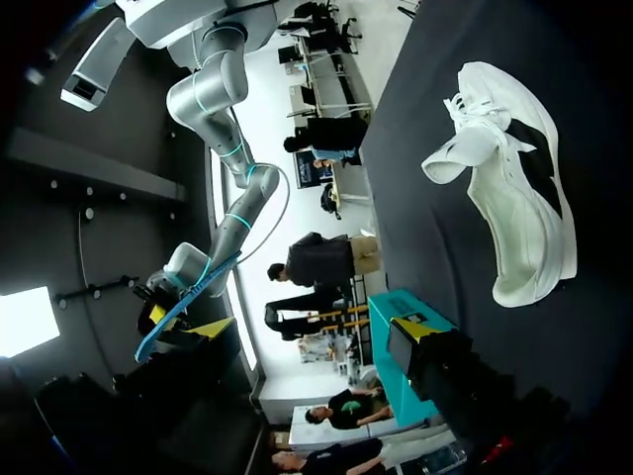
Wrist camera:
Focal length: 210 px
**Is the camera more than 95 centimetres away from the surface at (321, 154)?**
yes

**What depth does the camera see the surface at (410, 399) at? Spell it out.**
thirty-six centimetres

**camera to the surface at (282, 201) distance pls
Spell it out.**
three hundred twenty-seven centimetres

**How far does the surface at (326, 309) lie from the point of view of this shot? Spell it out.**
two hundred forty-four centimetres

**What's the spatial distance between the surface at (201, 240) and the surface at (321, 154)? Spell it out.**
two hundred twenty-three centimetres

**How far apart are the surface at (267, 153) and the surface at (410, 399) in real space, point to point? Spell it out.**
three hundred fifty-eight centimetres

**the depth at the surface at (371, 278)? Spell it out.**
three hundred twenty-seven centimetres

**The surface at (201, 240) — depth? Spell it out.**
two hundred ninety-four centimetres

